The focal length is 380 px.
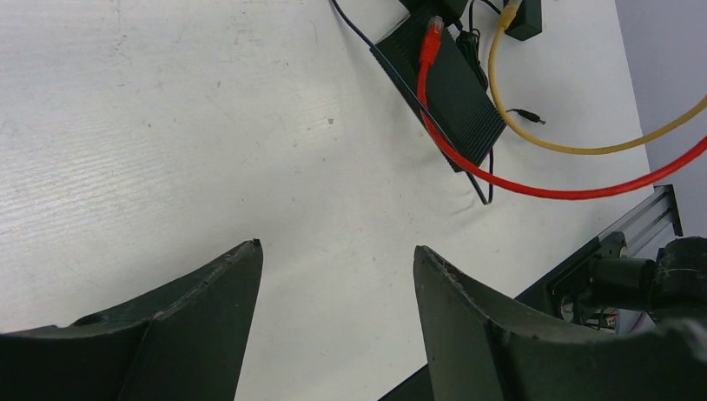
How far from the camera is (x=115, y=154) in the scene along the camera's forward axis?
8.37 inches

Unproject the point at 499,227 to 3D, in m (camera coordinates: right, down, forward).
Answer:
(0.153, 0.028, 0.394)

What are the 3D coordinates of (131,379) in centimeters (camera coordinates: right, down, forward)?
(-3.8, 3.1, 6.2)

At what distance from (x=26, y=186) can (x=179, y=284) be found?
0.16 metres

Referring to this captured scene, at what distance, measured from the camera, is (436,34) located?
0.31 meters

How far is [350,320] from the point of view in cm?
28.8

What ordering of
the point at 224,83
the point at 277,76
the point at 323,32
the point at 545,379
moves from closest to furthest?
the point at 545,379, the point at 224,83, the point at 277,76, the point at 323,32

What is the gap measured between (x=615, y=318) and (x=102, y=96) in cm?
60.4

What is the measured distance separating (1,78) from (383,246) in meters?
0.26

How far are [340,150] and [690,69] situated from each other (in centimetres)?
61.2

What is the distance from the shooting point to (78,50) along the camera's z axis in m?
0.21

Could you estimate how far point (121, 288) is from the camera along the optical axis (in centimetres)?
20.8

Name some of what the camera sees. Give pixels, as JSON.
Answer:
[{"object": "yellow cable", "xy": [591, 151]}]

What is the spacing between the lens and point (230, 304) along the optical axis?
113mm

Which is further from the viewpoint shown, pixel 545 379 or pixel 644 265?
pixel 644 265

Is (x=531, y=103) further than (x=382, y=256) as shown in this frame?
Yes

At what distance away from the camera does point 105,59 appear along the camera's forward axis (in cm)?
21.4

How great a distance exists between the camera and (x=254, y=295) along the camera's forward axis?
141 millimetres
